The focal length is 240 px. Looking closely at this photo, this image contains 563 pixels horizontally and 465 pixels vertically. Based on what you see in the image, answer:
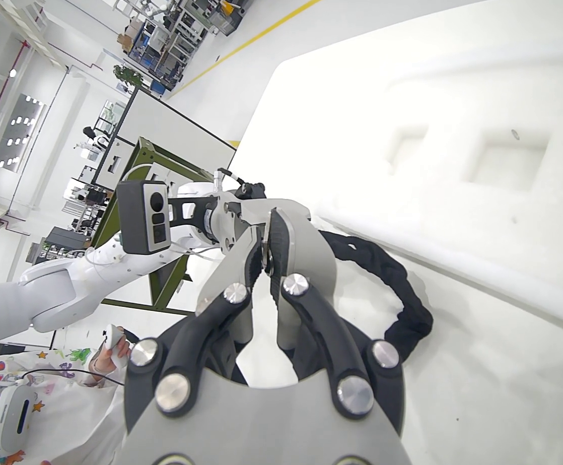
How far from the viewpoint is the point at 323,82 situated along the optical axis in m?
0.446

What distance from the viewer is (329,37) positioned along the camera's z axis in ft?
5.264

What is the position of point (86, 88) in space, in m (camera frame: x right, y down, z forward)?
(-4.144, -3.059, 4.729)

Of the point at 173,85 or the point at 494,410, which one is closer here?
the point at 494,410

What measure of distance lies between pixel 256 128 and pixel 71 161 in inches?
248.44

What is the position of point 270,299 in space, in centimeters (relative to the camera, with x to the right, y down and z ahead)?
(-2.1, 10.7, 39.0)

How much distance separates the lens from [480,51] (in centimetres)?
21.9

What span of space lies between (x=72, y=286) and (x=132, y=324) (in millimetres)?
2883

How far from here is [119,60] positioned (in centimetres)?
476.4

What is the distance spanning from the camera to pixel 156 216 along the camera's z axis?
22.1 centimetres

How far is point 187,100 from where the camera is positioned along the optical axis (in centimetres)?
406.0

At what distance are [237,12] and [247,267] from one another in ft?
14.748

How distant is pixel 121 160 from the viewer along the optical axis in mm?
1523

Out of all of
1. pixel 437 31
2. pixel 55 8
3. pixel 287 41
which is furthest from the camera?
pixel 55 8

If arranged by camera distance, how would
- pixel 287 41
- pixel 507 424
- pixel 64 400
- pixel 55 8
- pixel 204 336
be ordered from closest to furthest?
pixel 204 336, pixel 507 424, pixel 64 400, pixel 287 41, pixel 55 8

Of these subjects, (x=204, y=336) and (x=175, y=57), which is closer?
(x=204, y=336)

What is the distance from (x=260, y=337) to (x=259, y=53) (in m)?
2.904

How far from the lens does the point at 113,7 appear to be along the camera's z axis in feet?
14.298

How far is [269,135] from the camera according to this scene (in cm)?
53.0

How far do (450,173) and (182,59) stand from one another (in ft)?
20.749

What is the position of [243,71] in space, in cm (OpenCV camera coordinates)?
(-42.6, -178.0, 258.3)

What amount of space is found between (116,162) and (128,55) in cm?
502.1
